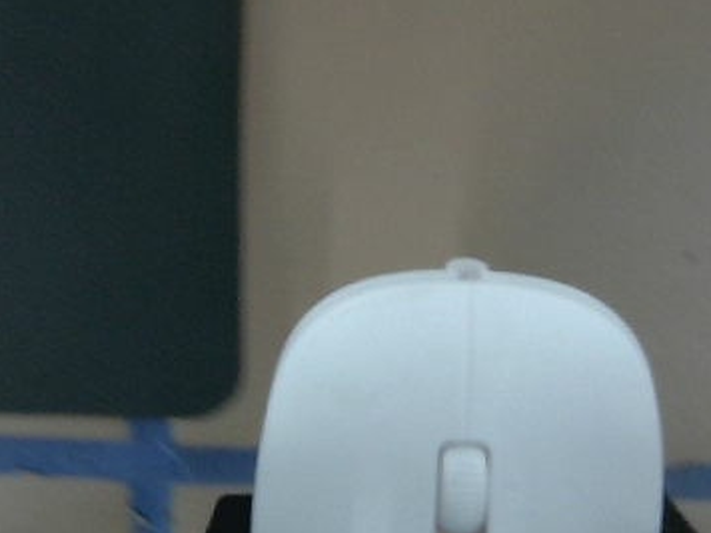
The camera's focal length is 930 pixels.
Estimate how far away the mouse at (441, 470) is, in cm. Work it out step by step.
Physical span ≈ 5.8 cm
Edge pixels: (257, 465), (662, 478)
Apparent span = √((662 - 257)² + (478 - 465)²) = 405 px
Depth = focal length × physical span / apparent span = 930 × 5.8 / 405 = 13.3 cm
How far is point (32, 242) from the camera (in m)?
0.20
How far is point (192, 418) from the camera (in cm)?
21.1
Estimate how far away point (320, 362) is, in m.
0.13
